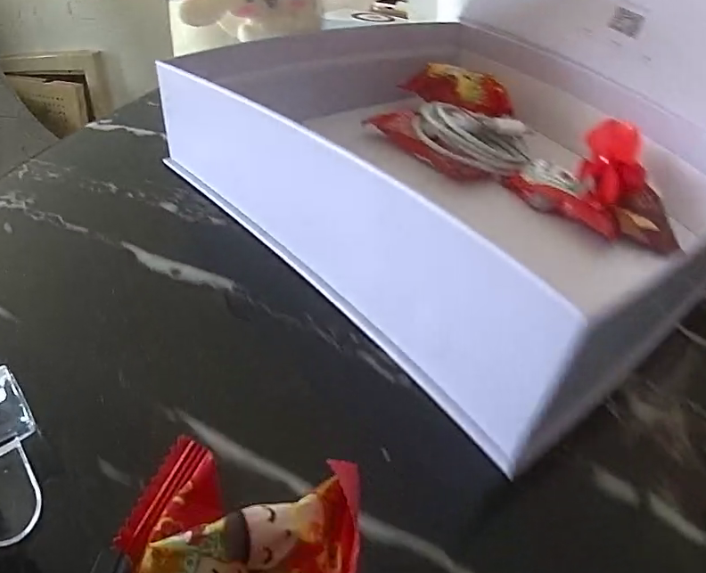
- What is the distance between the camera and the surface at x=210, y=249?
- Around 21.9 cm.
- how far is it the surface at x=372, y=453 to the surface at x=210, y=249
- Around 11.2 cm.
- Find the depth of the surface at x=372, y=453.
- Around 15.1 cm.
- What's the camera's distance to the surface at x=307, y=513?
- Around 10.0 cm.
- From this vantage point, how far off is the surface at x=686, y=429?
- Around 17.3 cm.
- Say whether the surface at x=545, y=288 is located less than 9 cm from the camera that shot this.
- No.
